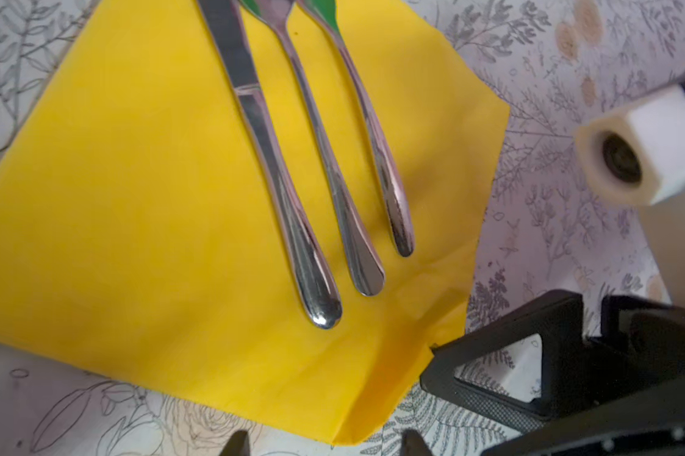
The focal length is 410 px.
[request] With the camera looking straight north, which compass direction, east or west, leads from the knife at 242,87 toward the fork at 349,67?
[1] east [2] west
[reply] 1
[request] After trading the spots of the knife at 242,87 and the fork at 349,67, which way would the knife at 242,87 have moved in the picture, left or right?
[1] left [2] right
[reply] 2
